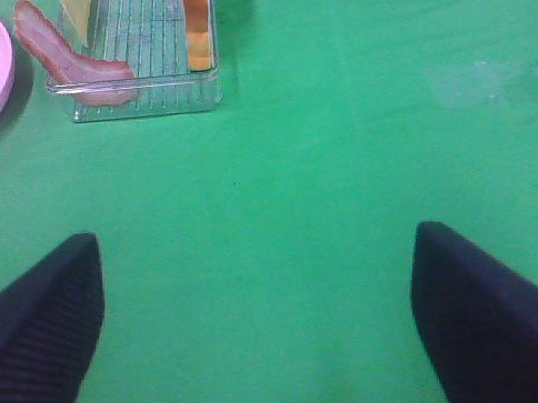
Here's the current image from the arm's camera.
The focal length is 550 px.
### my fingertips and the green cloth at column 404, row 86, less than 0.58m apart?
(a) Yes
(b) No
(a)

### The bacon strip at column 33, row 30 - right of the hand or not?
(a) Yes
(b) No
(b)

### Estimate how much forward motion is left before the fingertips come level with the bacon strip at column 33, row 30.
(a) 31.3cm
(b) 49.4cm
(a)

